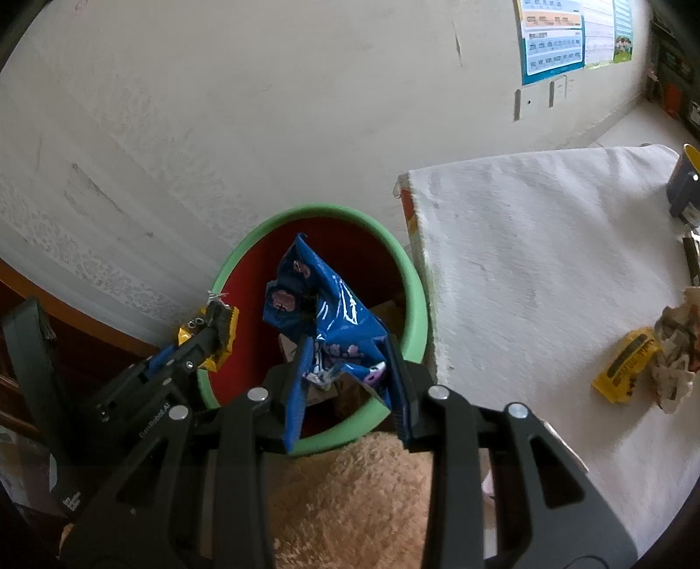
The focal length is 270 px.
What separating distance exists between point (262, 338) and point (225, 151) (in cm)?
26.3

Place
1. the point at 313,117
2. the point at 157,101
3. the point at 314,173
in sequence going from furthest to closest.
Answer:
the point at 314,173, the point at 313,117, the point at 157,101

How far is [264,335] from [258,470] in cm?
32.0

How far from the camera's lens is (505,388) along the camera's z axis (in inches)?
6.55

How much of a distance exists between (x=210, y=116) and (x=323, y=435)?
1.190ft

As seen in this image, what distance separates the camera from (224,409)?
0.068 metres

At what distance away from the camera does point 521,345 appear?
0.176 metres

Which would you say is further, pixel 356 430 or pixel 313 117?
pixel 313 117

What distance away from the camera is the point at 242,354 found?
31.1 cm

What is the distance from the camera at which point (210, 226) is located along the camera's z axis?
384 mm

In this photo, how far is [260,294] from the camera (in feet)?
1.114

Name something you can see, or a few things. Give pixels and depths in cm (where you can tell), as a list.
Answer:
- yellow wrapper (625, 367)
- tan fuzzy cloth (350, 494): 10.7 cm
- blue snack bag (319, 306): 13.1 cm
- white cloth (525, 244): 21.0 cm

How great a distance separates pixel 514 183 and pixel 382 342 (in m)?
0.247

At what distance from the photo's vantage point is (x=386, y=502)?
10.2cm

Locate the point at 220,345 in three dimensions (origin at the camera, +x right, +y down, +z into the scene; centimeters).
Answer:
(-9.3, 5.0, 17.4)

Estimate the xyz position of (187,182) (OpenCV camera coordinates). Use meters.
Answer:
(-0.228, -0.131, 0.315)

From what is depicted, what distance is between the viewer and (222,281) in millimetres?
293

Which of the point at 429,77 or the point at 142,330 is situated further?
the point at 142,330
